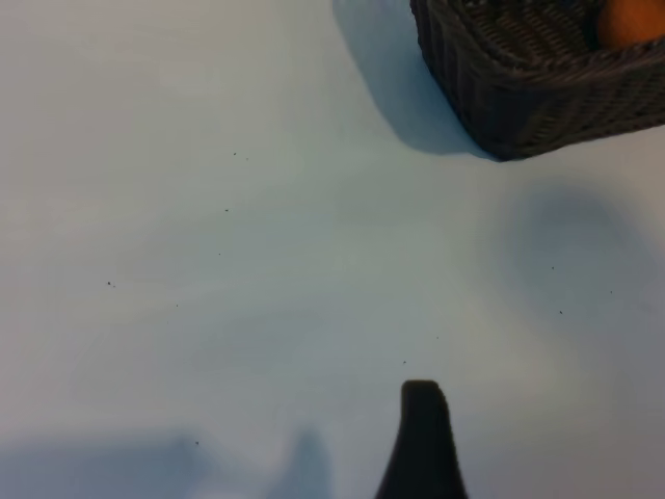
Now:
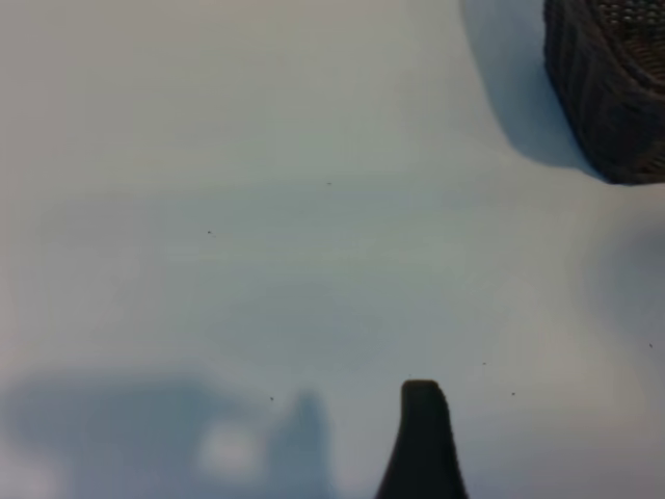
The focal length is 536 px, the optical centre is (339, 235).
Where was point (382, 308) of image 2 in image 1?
[294, 327]
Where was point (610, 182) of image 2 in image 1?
[499, 160]
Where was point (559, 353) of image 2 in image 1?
[472, 339]
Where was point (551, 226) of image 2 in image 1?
[449, 214]
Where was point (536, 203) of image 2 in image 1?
[432, 193]
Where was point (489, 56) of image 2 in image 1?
[369, 55]
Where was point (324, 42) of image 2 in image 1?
[201, 63]
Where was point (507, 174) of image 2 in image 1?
[401, 169]
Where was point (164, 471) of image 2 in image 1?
out of view
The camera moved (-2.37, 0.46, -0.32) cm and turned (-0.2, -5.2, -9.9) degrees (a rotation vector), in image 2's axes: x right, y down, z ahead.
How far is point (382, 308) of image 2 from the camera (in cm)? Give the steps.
Same point in image 1: (294, 327)
Lens distortion: small
Without the rotation = (294, 327) rotated by (0.2, 5.2, 9.9) degrees = (328, 320)
Disparity in x = 328 - 382 = -54 px
Pixels from centre = 328 - 339 = -11 px
Depth = (focal length * move right - pixels from centre * move ahead) / disparity = (536 * (-2.37) - (-11) * (-0.32)) / (-54) = (-1270.32 - 3.52) / (-54) = -1273.84 / (-54) = 23.6 cm
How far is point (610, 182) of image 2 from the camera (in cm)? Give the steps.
Same point in image 1: (499, 160)
Lens distortion: small
Without the rotation = (499, 160) rotated by (0.2, 5.2, 9.9) degrees = (565, 189)
Disparity in x = 565 - 610 = -45 px
Pixels from centre = 565 - 339 = 226 px
Depth = (focal length * move right - pixels from centre * move ahead) / disparity = (536 * (-2.37) - 226 * (-0.32)) / (-45) = (-1270.32 - (-72.32)) / (-45) = -1198 / (-45) = 26.6 cm
